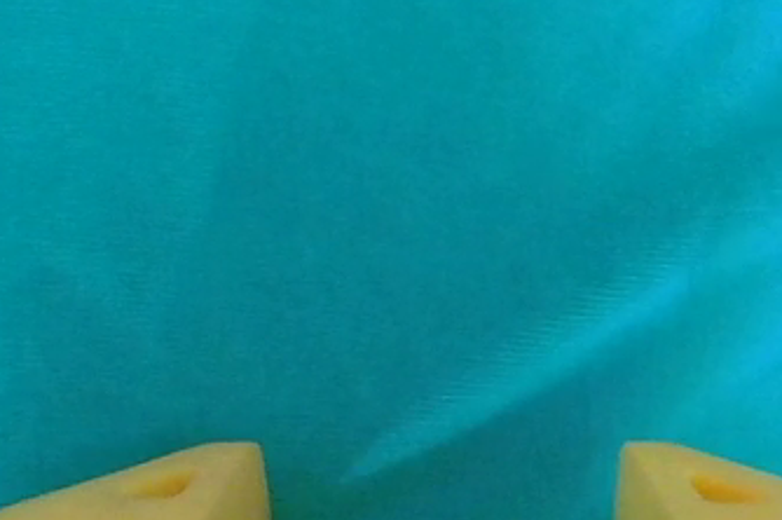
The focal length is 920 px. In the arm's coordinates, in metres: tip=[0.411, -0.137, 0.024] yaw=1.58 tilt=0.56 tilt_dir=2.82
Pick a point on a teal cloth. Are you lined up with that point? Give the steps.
Teal cloth: pixel (438, 43)
Going straight down, the gripper lands at: (430, 482)
Gap right in the image: about 0.001 m
Gap up in the image: about 0.047 m
Image right, in the arm's axes = (cos(yaw), sin(yaw)) = (cos(1.58), sin(1.58)) = (-0.009, 1.000)
Image up, in the arm's axes = (-sin(yaw), cos(yaw)) = (-1.000, -0.009)
Move = gap right * image right + gap up * image up = 0.001 * (-0.009, 1.000) + 0.047 * (-1.000, -0.009) = (-0.047, 0.001) m
New position = tip + move = (0.411, -0.137) + (-0.047, 0.001) = (0.364, -0.136) m
Distance to move = sqrt((-0.047)^2 + 0.001^2) = 0.047 m
Lined up (within 0.02 m)? 0.047 >= 0.02, so no
